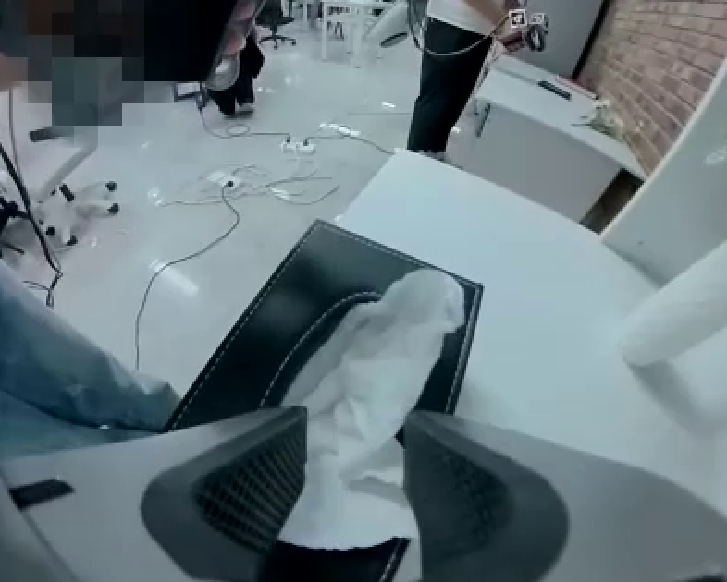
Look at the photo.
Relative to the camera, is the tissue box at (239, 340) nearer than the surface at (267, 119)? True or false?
true
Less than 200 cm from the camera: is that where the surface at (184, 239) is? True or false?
true
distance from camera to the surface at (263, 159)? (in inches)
It's 58.0 in away.
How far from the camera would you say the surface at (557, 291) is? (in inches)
Its depth is about 11.7 in.
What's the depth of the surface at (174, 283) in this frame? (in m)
It's roughly 1.002 m from the lens.
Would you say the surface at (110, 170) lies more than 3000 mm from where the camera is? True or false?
false
